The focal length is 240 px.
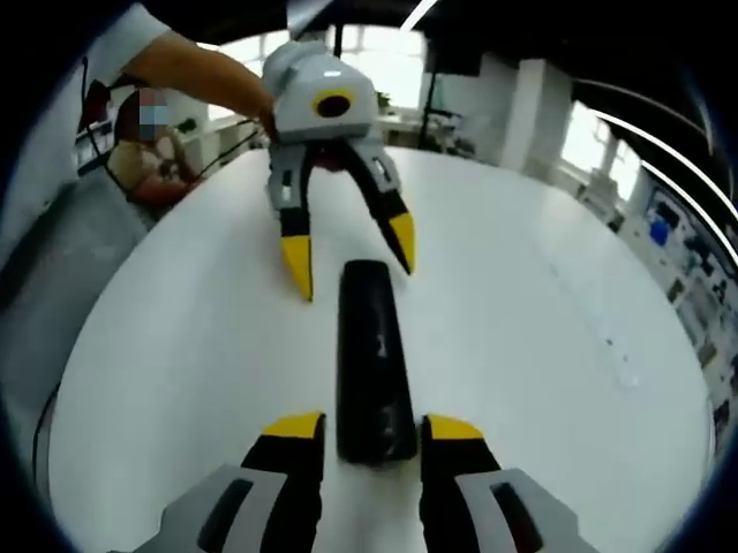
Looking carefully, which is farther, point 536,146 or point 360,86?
point 536,146

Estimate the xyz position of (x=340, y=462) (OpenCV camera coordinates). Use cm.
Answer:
(-1.6, 9.0, 10.8)

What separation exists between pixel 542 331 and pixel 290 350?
0.700 ft

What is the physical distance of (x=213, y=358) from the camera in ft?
0.462

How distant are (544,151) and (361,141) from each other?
4.040 meters

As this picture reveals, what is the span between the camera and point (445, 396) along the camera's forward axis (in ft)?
0.458

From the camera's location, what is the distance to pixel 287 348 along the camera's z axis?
6.11 inches

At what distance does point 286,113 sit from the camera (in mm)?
126

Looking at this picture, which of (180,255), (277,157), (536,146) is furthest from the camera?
(536,146)

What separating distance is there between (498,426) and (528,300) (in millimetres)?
139

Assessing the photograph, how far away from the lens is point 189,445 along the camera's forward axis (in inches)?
3.79

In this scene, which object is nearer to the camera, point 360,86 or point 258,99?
point 360,86

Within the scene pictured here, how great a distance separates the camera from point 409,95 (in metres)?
2.731

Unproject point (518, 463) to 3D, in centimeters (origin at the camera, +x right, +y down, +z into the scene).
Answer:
(9.3, 10.6, 10.5)

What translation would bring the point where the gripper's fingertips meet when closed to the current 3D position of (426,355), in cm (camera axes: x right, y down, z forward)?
(2.6, -1.4, 3.3)

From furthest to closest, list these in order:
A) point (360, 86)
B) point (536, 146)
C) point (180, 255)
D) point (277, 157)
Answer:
point (536, 146)
point (180, 255)
point (277, 157)
point (360, 86)

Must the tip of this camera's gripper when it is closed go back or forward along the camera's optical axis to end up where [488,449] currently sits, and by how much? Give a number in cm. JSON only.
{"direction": "back", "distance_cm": 5.9}

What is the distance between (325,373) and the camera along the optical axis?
5.74 inches

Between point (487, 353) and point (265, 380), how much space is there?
156 millimetres

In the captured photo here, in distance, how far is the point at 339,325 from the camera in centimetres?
16.6

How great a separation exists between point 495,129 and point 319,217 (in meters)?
4.194

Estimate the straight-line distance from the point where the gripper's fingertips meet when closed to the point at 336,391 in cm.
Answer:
3.4

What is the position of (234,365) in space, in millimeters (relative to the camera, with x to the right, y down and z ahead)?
(-91, 47, 140)

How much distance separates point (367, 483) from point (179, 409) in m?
0.127

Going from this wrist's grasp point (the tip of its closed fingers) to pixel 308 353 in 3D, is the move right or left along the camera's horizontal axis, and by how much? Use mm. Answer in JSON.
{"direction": "left", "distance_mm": 53}

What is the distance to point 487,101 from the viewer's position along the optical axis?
8.588 feet
